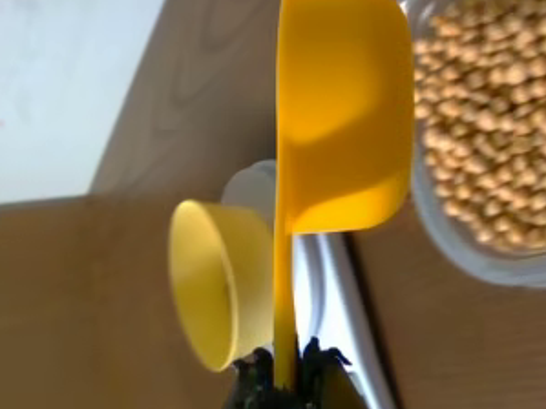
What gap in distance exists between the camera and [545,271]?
18.0 cm

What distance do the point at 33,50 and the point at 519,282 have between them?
0.649 m

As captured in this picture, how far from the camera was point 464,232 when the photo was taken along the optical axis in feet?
0.686

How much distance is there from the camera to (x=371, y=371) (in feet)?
1.194

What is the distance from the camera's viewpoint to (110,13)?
0.657 meters

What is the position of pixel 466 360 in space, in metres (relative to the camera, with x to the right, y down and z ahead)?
(0.102, 0.082, 0.312)

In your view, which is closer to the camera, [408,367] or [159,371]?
[408,367]

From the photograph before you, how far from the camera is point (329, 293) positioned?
0.379 meters

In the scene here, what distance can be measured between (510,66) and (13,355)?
3.480ft

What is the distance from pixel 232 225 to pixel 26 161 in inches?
28.15

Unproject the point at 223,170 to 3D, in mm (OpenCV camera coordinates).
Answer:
(-47, -32, 567)

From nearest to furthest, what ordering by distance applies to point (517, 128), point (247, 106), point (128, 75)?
point (517, 128)
point (247, 106)
point (128, 75)

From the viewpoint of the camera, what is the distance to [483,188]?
204 mm

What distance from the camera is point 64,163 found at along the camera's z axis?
1.025m

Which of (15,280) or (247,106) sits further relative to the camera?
(15,280)

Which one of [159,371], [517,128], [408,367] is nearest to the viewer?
[517,128]

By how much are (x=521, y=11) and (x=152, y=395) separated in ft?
2.796

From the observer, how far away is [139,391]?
0.992 m

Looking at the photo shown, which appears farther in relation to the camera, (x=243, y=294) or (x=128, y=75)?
(x=128, y=75)

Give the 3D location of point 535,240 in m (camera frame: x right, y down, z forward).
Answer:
(0.084, 0.011, 0.189)

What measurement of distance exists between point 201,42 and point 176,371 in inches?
17.06

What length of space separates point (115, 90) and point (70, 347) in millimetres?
524

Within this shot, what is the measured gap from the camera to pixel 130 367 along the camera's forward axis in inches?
40.49
